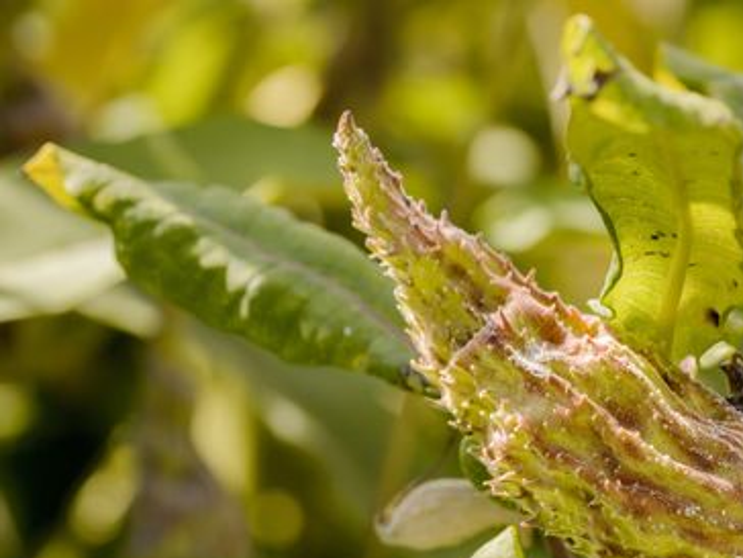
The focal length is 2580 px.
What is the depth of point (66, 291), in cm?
52.1
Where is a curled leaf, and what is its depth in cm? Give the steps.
Location: (662, 197)
Endpoints: (584, 17), (715, 340)
Size in pixels = √((715 - 584)² + (340 - 17)²) = 349 px
Real size ≈ 5.2 cm
Depth = focal length · real size / size in pixels = 2580 · 5.2 / 349 = 38.4 cm
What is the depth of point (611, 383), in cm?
37.9
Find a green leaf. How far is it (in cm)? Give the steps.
Location: (239, 264)
Endpoints: (31, 162), (407, 350)
Size in pixels = √((407 - 31)² + (350 - 162)²) = 420 px
Real size ≈ 7.1 cm
Depth = focal length · real size / size in pixels = 2580 · 7.1 / 420 = 43.6 cm
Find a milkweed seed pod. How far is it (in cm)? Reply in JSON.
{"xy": [601, 422], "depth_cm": 37.3}
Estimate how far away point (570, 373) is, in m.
0.38
